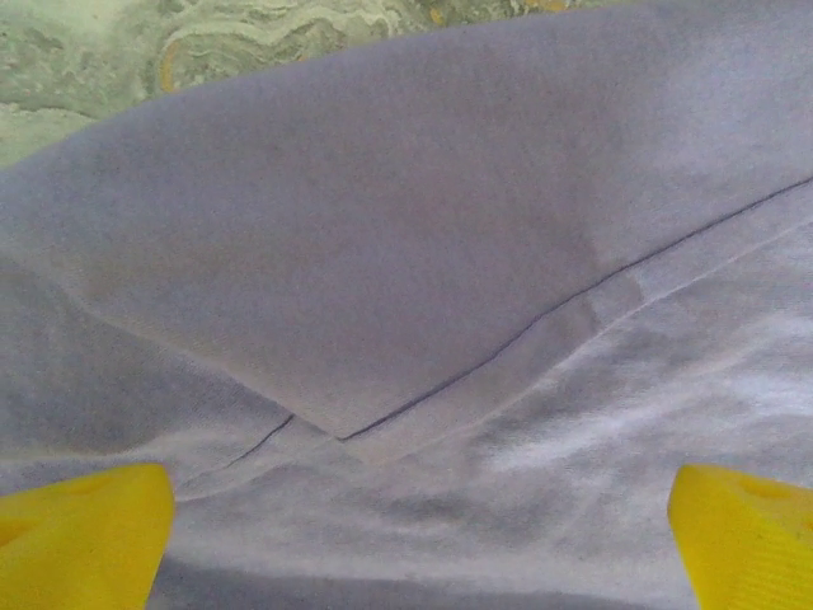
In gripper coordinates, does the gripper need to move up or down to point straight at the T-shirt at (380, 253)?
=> Up.
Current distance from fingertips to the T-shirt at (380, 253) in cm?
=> 4.9 cm.
